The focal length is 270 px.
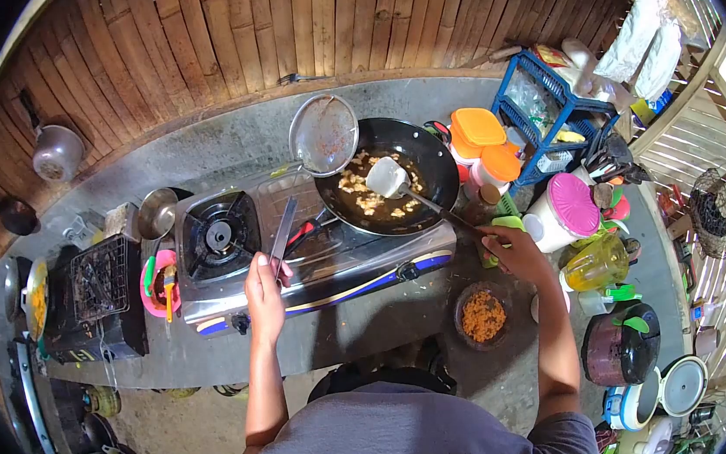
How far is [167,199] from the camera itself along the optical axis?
0.834 m

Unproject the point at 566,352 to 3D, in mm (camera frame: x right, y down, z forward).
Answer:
(299, 184, 276)

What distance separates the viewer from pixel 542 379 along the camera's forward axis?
29.9 cm

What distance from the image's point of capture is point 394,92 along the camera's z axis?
676 millimetres

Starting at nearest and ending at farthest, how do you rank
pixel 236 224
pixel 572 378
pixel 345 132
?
pixel 572 378 → pixel 345 132 → pixel 236 224

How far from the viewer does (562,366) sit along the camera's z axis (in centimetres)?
27.3

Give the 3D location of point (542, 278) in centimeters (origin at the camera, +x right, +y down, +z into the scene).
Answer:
(25.8, 7.3, 31.7)

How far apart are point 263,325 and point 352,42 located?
591 millimetres

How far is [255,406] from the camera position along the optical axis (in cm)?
30.2

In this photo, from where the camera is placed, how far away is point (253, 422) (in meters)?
0.293

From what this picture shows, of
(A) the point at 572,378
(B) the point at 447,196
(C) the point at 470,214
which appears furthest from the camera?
(C) the point at 470,214

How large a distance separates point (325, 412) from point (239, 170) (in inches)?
29.40

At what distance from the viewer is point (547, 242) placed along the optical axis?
0.750 m

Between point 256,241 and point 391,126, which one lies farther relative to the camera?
point 391,126

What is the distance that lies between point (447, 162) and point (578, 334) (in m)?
0.748

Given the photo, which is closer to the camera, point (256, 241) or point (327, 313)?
point (256, 241)

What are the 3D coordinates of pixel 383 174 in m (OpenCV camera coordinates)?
(0.044, -0.112, 0.568)

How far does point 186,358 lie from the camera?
22.68 inches

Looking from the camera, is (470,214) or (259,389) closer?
(259,389)

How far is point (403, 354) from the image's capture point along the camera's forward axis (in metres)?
1.185

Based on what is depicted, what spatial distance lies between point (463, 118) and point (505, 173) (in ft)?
0.679

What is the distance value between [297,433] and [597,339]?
2.885ft

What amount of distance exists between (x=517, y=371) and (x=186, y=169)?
1141 millimetres
